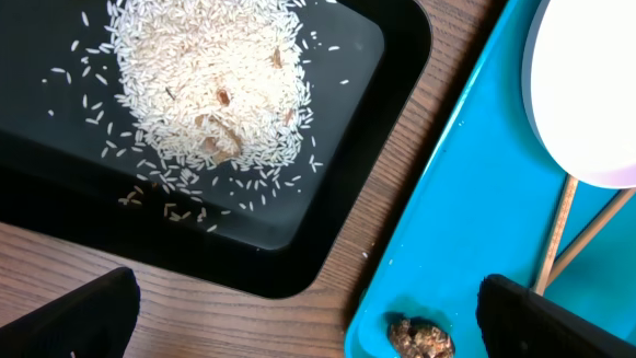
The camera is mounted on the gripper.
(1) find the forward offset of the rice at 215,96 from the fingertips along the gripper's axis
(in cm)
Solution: around 13.2 centimetres
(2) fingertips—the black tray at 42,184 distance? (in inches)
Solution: around 7.6 inches
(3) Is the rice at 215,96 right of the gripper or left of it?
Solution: left
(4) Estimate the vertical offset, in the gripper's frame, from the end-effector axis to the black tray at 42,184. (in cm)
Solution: down 3.1 centimetres
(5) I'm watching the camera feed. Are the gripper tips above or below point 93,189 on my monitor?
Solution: below
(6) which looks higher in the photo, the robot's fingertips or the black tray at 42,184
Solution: the black tray at 42,184
